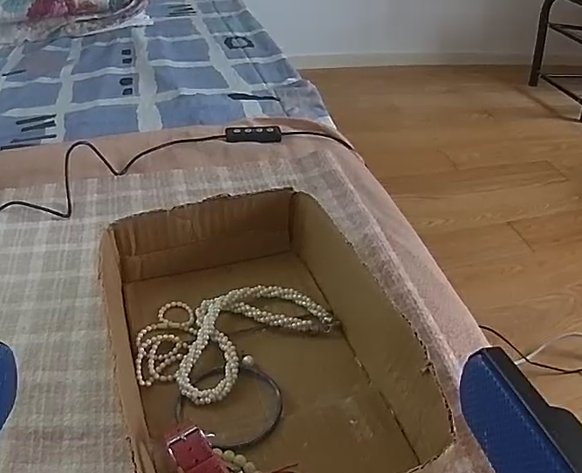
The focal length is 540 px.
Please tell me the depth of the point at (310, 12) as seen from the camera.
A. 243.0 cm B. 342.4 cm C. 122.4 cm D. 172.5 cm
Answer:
D.
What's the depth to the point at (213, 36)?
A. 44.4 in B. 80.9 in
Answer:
A.
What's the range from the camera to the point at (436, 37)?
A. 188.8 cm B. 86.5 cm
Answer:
A.
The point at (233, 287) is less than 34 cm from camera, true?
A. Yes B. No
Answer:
B.
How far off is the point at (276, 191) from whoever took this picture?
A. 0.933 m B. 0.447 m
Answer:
B.
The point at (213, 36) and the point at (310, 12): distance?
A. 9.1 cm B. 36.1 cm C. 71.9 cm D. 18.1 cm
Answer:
C.
